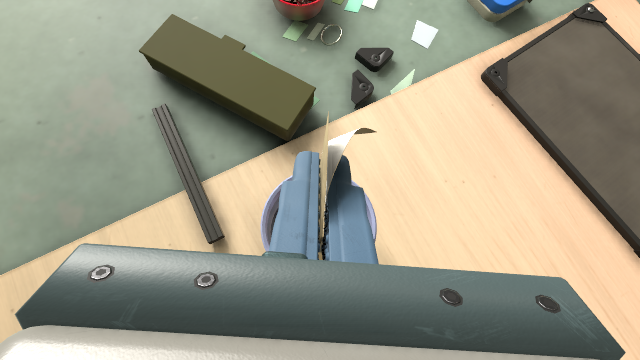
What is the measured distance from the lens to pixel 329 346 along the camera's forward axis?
0.06 meters

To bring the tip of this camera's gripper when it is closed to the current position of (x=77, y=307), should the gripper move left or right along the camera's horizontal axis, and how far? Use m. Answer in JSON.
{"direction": "left", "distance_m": 0.044}

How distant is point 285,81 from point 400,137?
0.15 metres

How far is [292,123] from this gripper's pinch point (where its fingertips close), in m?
0.22

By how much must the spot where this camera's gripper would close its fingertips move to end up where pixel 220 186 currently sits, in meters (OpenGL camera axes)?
(-0.113, -0.012, -0.222)

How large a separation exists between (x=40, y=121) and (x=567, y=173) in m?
0.63

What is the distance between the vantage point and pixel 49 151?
1.291 ft

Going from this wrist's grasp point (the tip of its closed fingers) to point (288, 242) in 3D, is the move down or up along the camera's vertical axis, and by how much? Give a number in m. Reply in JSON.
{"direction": "down", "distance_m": 0.023}

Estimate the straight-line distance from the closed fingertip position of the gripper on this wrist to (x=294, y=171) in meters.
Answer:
0.02

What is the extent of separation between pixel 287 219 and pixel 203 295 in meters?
0.05

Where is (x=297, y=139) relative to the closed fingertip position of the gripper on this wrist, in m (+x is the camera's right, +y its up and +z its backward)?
(-0.027, 0.044, -0.244)

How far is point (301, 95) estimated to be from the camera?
0.39m

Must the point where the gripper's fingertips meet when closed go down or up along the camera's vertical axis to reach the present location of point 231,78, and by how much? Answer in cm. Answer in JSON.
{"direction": "up", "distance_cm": 11.1}

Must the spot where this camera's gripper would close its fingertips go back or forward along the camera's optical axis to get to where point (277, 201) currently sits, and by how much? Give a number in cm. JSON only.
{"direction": "forward", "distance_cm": 13.8}

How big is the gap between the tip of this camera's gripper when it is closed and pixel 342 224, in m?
0.06

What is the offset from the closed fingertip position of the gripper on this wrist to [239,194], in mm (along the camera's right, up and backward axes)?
(-91, -21, -221)

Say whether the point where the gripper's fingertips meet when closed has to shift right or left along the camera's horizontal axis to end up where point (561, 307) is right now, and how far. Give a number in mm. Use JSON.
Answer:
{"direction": "right", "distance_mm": 50}

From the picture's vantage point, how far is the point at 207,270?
0.07m

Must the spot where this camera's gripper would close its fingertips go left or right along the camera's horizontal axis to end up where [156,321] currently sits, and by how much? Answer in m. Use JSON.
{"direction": "left", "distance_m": 0.029}

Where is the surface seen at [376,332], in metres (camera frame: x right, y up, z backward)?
(0.010, -0.028, -0.062)
